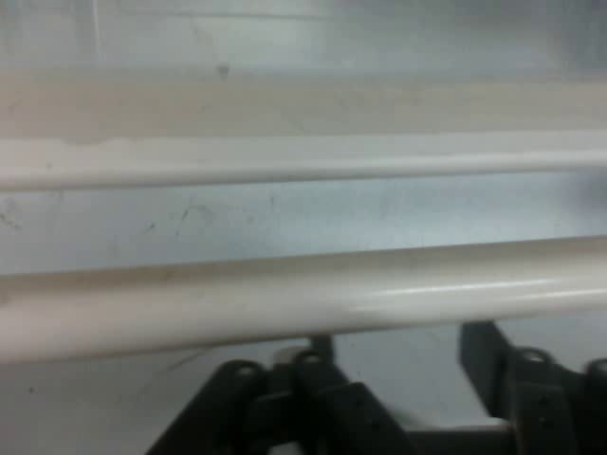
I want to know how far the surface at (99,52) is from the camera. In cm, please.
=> 30.0
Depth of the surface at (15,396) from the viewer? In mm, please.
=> 248
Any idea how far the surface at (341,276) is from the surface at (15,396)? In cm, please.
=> 17.1
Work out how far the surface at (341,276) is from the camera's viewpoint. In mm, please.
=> 159
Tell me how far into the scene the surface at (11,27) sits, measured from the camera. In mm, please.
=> 295
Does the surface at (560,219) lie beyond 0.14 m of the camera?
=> Yes.
